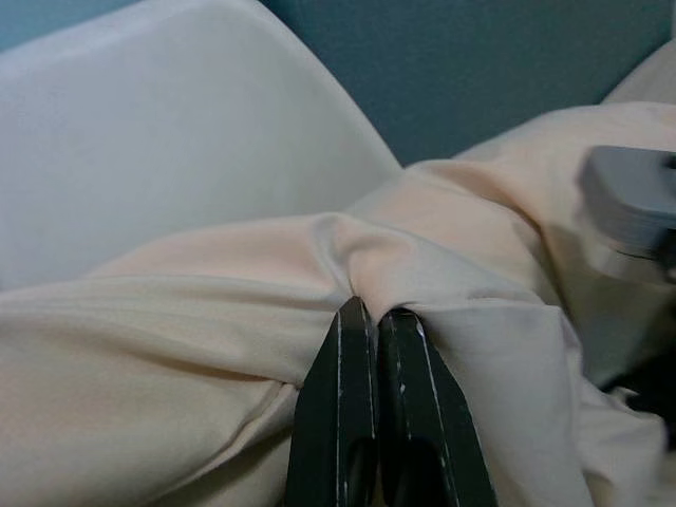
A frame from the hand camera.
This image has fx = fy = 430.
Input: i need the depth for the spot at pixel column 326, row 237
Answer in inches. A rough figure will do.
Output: 5 inches
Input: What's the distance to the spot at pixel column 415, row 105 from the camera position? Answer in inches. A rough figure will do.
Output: 20 inches
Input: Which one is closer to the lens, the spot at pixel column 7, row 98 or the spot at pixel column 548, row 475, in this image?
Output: the spot at pixel column 548, row 475
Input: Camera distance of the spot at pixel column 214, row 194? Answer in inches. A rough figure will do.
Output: 15 inches
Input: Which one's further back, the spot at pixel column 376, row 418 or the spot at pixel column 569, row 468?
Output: the spot at pixel column 569, row 468
